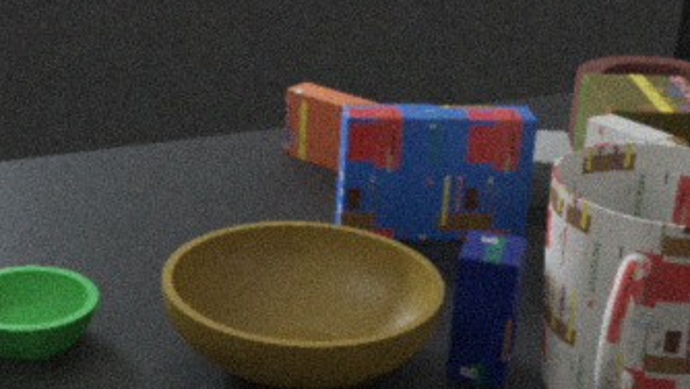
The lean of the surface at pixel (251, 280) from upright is 45°.
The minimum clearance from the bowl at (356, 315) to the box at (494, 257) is 0.5 centimeters.
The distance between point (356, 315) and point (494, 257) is 8.4 centimeters.
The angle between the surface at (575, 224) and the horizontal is 88°.
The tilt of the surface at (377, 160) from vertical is 0°.
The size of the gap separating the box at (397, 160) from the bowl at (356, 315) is 7.3 centimeters.
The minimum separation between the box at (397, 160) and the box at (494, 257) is 12.0 centimeters.
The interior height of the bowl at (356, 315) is 3.8 centimeters.
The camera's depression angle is 22°.
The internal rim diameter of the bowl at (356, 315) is 11.5 centimeters.
